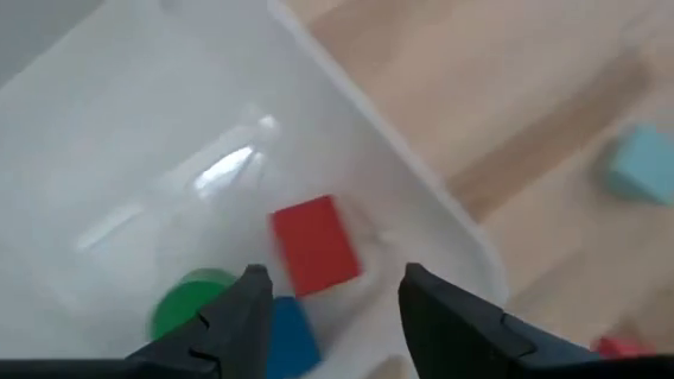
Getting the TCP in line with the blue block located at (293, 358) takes 1 cm to the left and 6 cm down.
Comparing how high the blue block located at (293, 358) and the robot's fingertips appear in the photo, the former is lower.
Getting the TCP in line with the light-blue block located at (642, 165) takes 16 cm to the right and 1 cm up.
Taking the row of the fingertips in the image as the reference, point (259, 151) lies above it.
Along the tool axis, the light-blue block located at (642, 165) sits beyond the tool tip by 10 cm.
